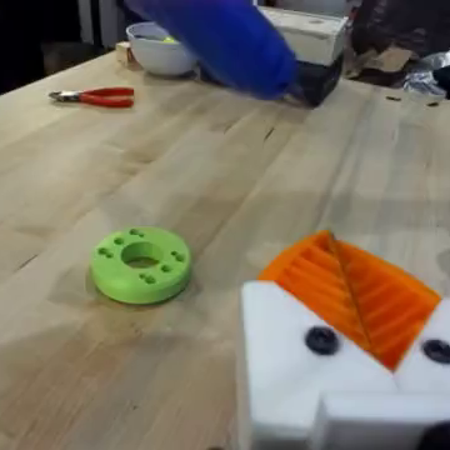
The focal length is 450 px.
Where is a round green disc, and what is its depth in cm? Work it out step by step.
Pixel: (141, 255)
Opposite edges: (90, 265), (189, 265)
Size in the image = 189 − 90 = 99 px
True size ≈ 8.4 cm
Depth = focal length × true size / size in the image = 450 × 8.4 / 99 = 38.2 cm
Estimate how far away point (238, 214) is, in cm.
50.0
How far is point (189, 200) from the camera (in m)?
0.515
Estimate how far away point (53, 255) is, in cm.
42.1
